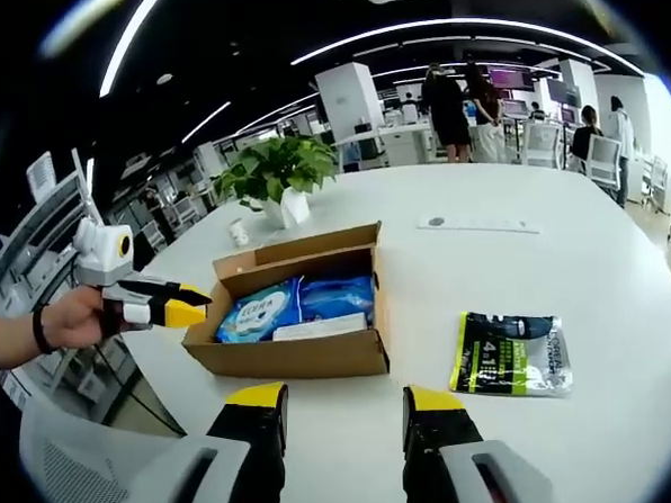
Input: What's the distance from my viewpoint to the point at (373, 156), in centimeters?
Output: 455.3 centimeters
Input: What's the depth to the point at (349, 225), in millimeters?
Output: 644 millimeters
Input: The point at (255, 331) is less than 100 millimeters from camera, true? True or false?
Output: False
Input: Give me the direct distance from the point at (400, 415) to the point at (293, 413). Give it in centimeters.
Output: 13.1 centimeters
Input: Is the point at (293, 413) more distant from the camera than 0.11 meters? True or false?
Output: True
